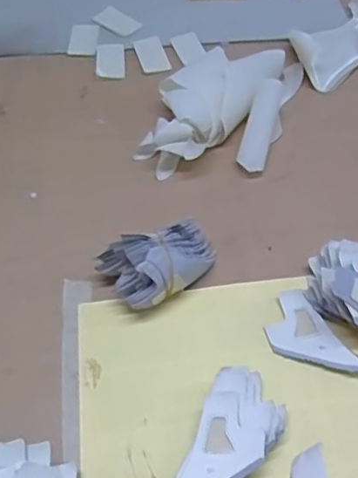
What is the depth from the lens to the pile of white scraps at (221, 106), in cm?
57.7
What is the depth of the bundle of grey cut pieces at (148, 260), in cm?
46.7
